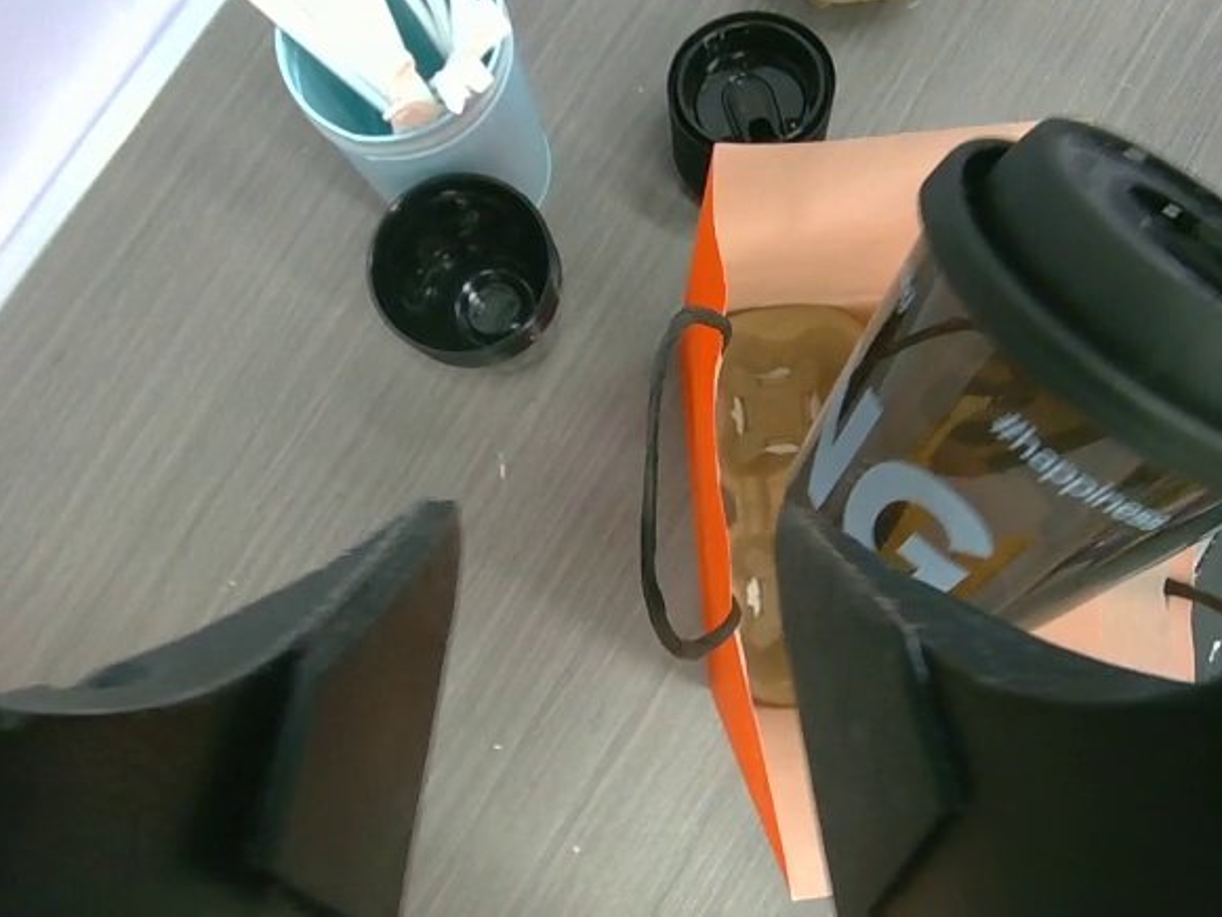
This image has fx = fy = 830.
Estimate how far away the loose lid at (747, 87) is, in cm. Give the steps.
Actual size ~ 8.9 cm
Endpoints: (671, 122), (825, 52)
Size in pixels = sqrt((825 - 671)**2 + (122 - 52)**2) = 169 px
Depth = focal length * actual size / size in pixels = 830 * 8.9 / 169 = 43.7 cm
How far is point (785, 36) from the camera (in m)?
0.449
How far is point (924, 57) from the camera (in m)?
0.520
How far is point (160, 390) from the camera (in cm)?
51.2
